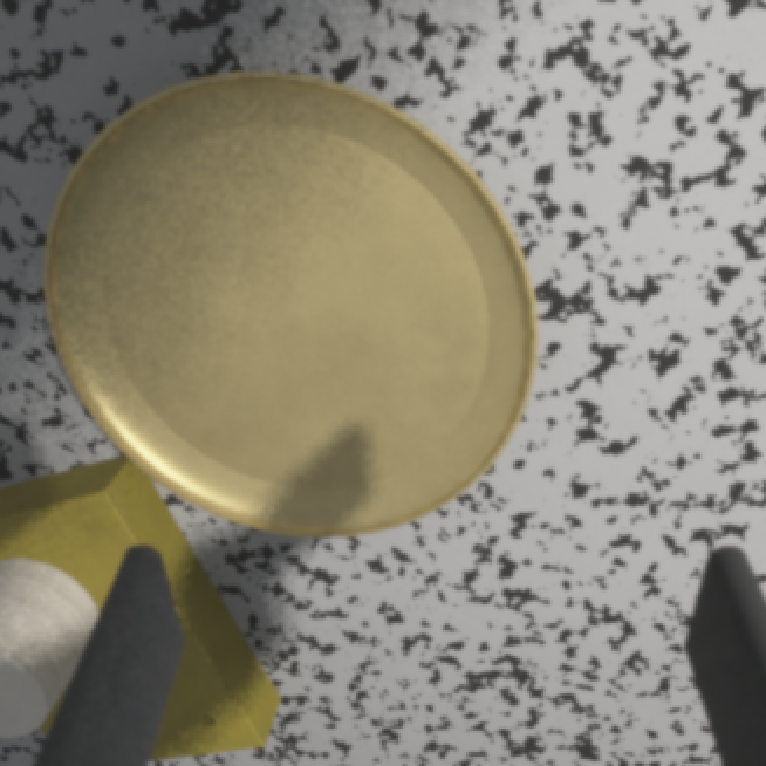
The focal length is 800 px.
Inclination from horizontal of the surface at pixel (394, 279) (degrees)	0
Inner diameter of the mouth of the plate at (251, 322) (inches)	5.4
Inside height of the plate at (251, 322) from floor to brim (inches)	0.3
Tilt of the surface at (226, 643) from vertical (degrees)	0
